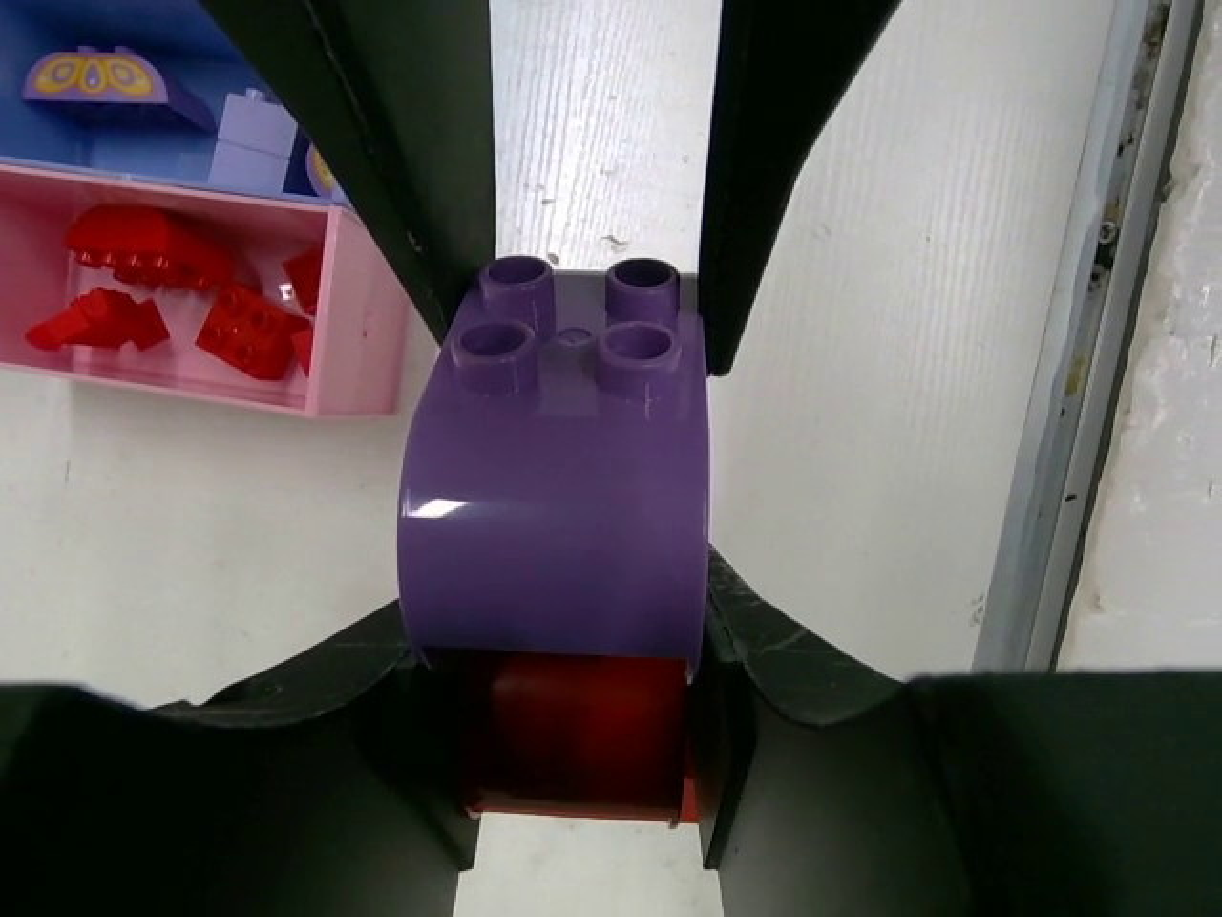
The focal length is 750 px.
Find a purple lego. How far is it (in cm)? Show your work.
Pixel: (554, 497)
Edges: (408, 453), (708, 467)
Span in pixels = sqrt((708 - 408)^2 + (467 - 453)^2) = 300 px
Physical span ≈ 3.0 cm
Depth = focal length * physical span / span in pixels = 750 * 3.0 / 300 = 7.5 cm
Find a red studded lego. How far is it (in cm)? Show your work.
Pixel: (107, 319)
Edges: (97, 345), (98, 288)
Span in pixels = sqrt((98 - 97)^2 + (345 - 288)^2) = 57 px
Physical span ≈ 2.3 cm
Depth = focal length * physical span / span in pixels = 750 * 2.3 / 57 = 30.3 cm
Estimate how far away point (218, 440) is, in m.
0.342
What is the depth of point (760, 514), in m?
0.320
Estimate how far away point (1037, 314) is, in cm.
30.4
